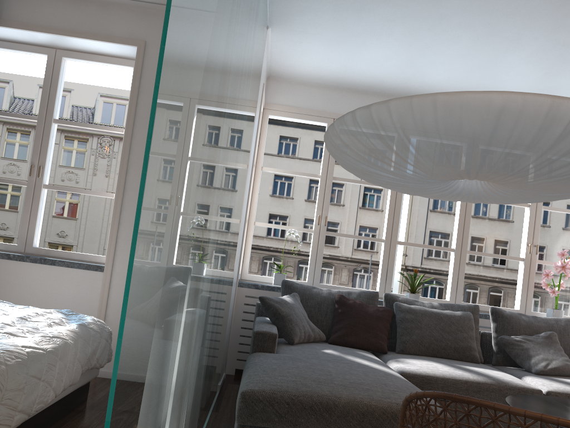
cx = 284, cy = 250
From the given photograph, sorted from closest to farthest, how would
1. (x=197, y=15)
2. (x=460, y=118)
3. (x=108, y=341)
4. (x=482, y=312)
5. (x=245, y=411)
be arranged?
(x=197, y=15) → (x=460, y=118) → (x=245, y=411) → (x=108, y=341) → (x=482, y=312)

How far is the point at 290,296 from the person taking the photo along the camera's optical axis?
385 centimetres

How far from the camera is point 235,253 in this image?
3.48 meters

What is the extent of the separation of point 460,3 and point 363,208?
56.4 meters

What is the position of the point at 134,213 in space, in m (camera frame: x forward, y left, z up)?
(3.69, 1.13, 0.28)

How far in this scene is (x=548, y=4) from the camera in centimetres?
304

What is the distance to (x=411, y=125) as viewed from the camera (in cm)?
188

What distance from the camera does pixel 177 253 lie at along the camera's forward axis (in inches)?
49.0

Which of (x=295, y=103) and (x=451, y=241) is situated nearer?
(x=295, y=103)

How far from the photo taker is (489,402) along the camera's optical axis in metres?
1.02

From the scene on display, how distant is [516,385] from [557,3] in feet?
7.89

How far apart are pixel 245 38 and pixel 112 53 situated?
2.18 meters

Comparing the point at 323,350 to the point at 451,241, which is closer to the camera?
the point at 323,350

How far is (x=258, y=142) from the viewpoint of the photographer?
464cm

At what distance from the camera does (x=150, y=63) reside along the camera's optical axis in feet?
12.3

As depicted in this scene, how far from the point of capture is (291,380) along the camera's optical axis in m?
2.33

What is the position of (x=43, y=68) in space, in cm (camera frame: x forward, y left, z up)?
(3042, 1495, 1128)

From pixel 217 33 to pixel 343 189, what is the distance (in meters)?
59.3

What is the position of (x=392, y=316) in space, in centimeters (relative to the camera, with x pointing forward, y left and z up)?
(403, -88, -54)

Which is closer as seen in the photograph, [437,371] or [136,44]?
[437,371]

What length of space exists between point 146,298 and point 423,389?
2576 millimetres

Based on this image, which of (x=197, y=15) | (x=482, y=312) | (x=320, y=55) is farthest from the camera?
(x=482, y=312)

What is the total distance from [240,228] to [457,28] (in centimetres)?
209
